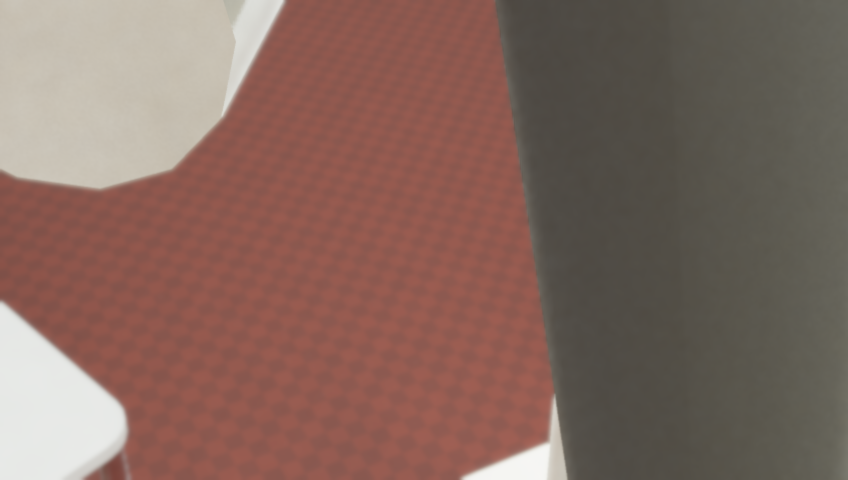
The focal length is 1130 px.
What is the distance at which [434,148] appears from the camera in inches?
90.50

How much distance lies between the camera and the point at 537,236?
21.4 cm

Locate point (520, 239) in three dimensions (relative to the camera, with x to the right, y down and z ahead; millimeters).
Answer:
(179, -1, 2090)

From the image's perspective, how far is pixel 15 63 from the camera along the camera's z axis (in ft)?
0.746

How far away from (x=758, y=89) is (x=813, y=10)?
1.3 centimetres

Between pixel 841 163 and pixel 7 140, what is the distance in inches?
6.59

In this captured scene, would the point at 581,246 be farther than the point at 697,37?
Yes

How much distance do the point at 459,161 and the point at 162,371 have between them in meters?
0.768

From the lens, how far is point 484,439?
5.664 ft

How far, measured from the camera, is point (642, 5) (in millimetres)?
159

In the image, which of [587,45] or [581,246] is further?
[581,246]

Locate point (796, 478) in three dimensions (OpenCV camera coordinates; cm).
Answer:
(7.4, 4.7, 22.3)

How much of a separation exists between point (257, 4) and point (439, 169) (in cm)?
202.1

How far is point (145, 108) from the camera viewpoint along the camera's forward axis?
0.753 ft

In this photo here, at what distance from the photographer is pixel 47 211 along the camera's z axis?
2.099 meters

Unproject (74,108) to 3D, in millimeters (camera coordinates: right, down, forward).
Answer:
(-72, -27, 232)

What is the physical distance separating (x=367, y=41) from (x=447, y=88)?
262 mm

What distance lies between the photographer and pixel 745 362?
0.199 metres

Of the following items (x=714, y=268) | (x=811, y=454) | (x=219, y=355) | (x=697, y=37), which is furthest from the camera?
(x=219, y=355)

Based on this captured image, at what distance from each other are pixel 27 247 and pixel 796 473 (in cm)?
196.3

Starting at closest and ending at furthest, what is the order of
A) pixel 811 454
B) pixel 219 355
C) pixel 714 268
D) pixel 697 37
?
pixel 697 37 < pixel 714 268 < pixel 811 454 < pixel 219 355

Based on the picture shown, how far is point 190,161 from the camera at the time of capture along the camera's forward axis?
2.234m
